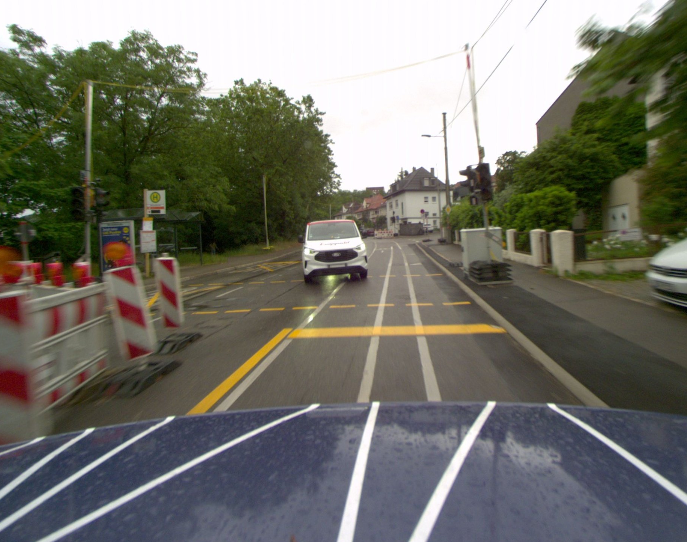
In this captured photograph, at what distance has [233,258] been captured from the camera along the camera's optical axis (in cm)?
2384

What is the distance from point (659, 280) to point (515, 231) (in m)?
7.24

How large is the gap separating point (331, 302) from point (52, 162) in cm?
1568

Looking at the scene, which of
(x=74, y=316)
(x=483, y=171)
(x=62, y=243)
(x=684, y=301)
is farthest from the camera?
(x=62, y=243)

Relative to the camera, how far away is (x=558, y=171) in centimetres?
1482

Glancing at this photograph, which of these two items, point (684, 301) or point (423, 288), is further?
point (423, 288)

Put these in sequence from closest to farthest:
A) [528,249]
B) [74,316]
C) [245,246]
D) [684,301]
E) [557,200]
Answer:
[74,316] < [684,301] < [557,200] < [528,249] < [245,246]

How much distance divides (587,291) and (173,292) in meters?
8.19

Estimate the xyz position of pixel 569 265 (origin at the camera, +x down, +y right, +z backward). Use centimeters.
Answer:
(-11, 553, -787)

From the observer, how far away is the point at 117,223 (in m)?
14.0

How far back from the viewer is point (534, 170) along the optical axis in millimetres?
16067

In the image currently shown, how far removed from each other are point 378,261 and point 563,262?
10.8 metres

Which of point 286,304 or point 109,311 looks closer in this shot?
point 109,311

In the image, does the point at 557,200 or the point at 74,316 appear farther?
the point at 557,200

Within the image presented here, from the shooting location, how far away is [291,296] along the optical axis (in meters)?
9.33

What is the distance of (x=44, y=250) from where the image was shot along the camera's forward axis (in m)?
17.3

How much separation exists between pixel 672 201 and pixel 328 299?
1158 centimetres

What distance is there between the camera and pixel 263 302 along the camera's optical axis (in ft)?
29.5

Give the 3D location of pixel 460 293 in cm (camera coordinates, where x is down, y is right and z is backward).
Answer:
(53, 291, -826)

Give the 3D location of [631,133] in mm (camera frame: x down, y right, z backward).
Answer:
(-8295, 17683, -18432)

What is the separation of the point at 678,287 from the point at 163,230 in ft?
90.3

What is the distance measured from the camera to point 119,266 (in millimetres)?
14318

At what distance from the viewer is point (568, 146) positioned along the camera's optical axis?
15083 mm
